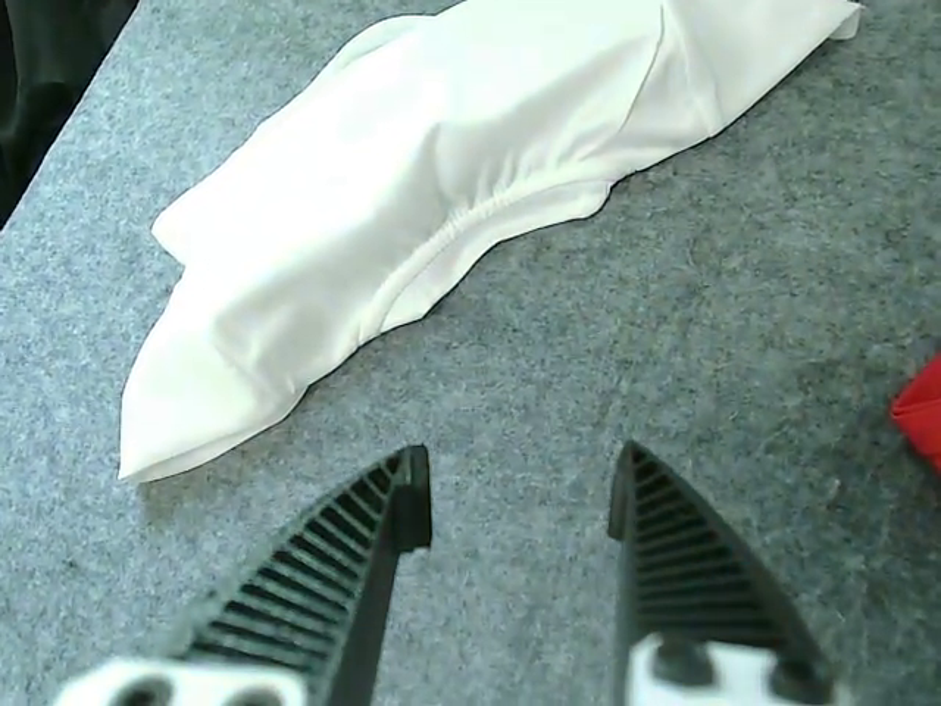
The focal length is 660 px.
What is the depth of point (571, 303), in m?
0.308
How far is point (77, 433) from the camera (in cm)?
34.4
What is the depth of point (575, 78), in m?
0.292
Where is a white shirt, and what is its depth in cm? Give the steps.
Pixel: (441, 161)
Opposite edges: (356, 36), (493, 246)
Apparent span = √((493 − 356)² + (246 − 36)²) = 251 px
Actual span ≈ 11.8 cm
Distance from the camera = focal length × actual span ÷ apparent span = 660 × 11.8 ÷ 251 = 31.0 cm
